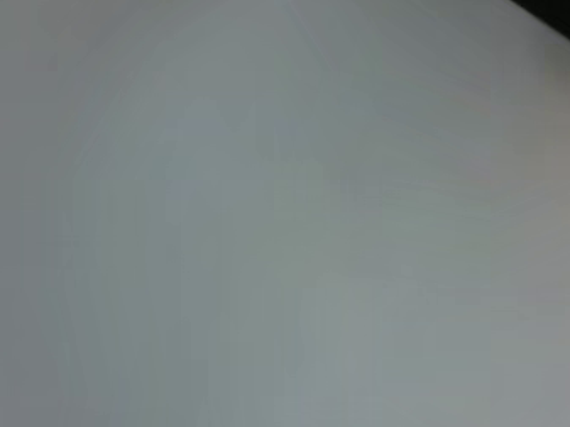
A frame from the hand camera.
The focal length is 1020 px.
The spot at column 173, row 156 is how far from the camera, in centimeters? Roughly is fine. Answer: 22 cm
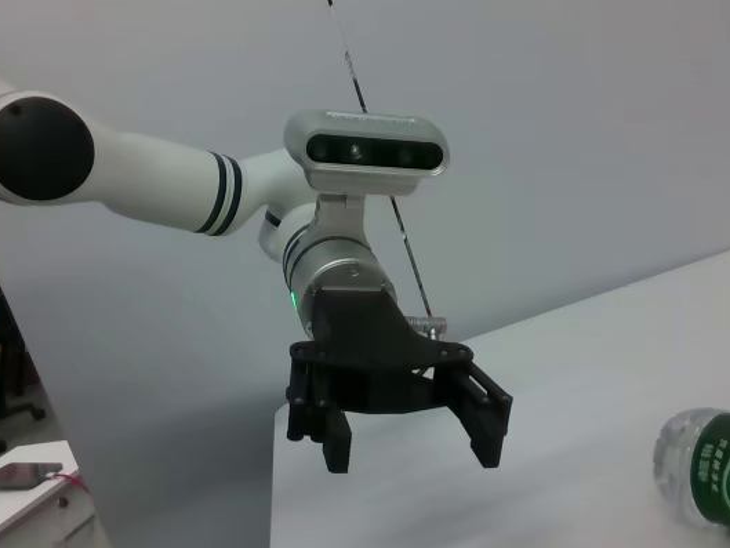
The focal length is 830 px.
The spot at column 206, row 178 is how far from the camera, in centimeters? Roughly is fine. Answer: 57 cm
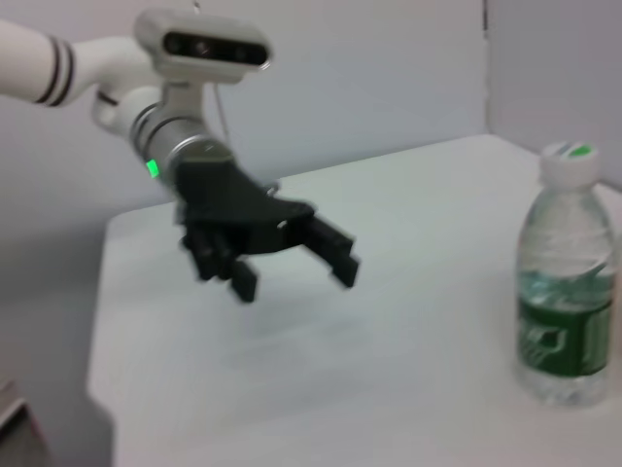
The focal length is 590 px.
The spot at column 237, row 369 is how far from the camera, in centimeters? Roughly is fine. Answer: 49 cm
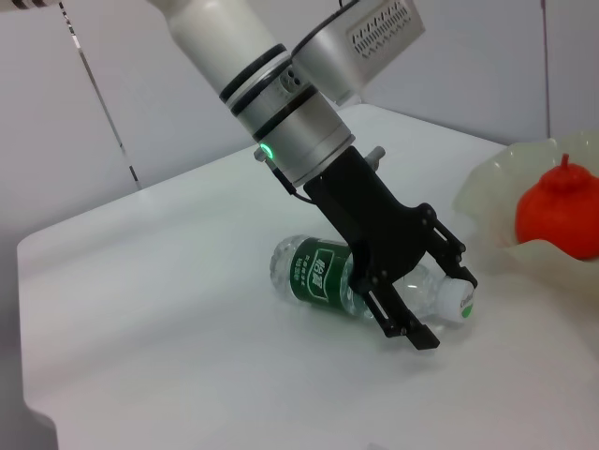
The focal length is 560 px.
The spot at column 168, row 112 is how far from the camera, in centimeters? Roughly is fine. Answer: 88 cm
